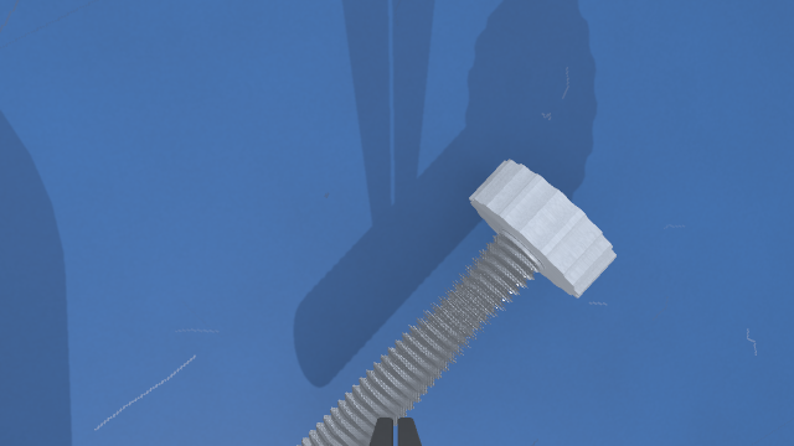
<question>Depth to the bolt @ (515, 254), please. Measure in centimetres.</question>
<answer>11.4 cm</answer>
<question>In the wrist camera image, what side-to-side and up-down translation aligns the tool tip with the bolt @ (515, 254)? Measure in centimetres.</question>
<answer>Right: 1.9 cm, up: 2.6 cm</answer>
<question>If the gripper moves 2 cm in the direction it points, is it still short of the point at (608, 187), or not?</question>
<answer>Yes</answer>
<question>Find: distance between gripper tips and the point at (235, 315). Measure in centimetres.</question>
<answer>3.5 cm</answer>
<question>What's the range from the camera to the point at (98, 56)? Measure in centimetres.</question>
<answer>11.3 cm</answer>
